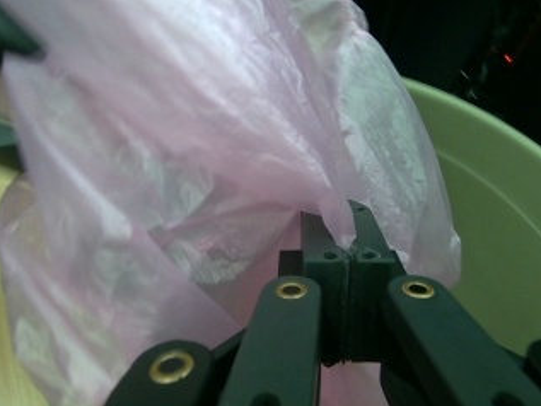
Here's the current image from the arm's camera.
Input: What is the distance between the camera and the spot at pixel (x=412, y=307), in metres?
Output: ~0.06 m.
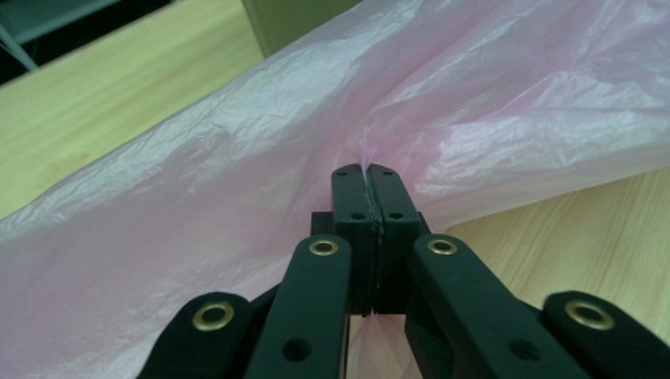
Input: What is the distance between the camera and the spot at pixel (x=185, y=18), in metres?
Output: ~0.39 m.
